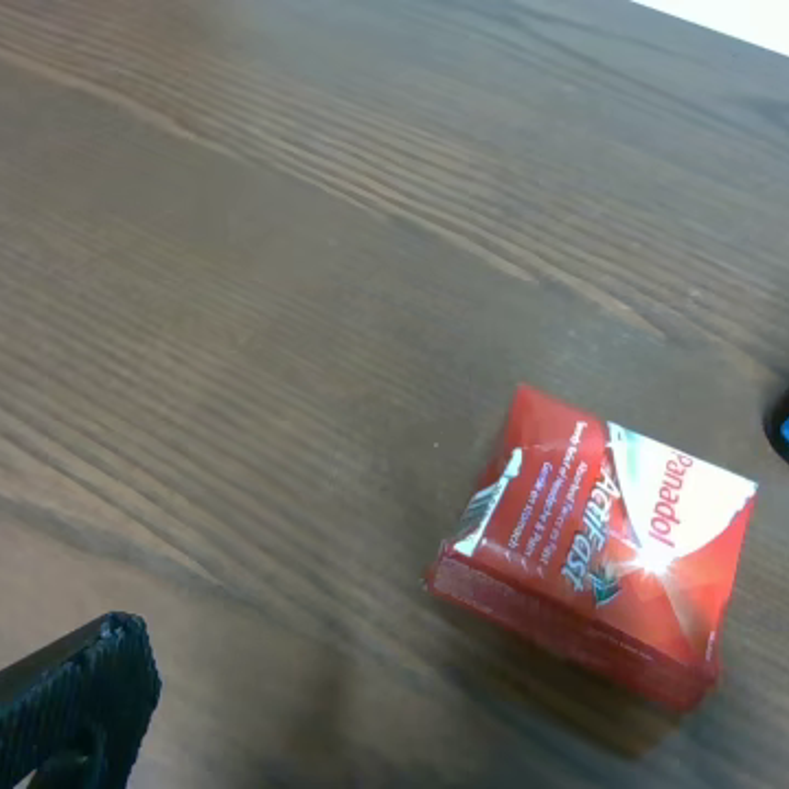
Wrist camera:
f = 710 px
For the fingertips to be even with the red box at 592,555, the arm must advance 91 millimeters.
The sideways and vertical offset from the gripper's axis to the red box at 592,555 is 34 millimeters right and 58 millimeters down.
